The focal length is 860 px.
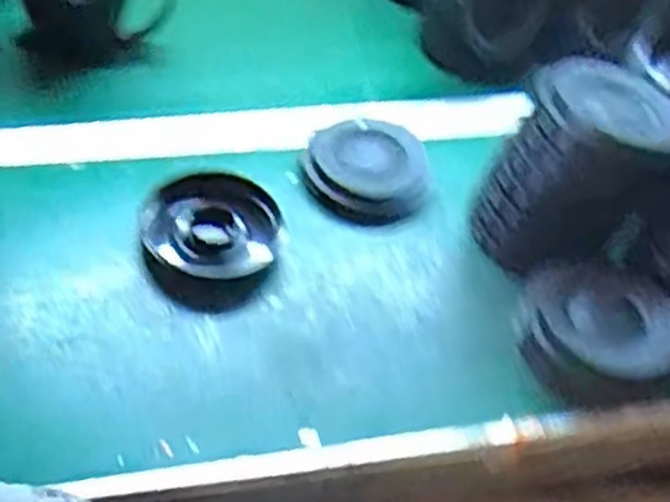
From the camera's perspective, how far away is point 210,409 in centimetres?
63.8

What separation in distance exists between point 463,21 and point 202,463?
58.5 centimetres

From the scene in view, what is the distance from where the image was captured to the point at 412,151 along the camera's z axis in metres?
0.82

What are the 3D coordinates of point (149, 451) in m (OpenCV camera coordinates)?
(-0.133, 0.143, 0.603)

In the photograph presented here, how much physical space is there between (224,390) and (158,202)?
0.19 metres

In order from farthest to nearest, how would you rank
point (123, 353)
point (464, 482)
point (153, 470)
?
point (464, 482) > point (123, 353) > point (153, 470)

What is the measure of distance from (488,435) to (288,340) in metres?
0.17

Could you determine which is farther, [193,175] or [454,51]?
[454,51]

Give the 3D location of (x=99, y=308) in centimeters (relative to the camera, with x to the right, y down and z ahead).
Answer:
(-19.1, 4.7, 67.8)

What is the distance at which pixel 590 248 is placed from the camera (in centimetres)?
76.8

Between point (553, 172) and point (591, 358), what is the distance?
16.7cm

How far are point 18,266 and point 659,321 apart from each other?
0.51 meters

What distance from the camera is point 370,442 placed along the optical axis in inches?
25.50

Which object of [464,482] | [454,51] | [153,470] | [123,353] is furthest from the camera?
[454,51]

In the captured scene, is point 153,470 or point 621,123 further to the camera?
point 621,123

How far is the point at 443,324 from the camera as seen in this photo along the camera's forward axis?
2.565 ft

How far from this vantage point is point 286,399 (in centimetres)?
64.4

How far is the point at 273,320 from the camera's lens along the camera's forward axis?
2.327 feet

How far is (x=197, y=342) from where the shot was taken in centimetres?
68.6

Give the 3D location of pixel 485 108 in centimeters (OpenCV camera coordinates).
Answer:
(15.0, -14.7, 91.8)

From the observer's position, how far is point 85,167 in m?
0.77

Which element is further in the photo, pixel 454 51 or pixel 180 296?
pixel 454 51

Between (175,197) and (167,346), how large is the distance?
141mm
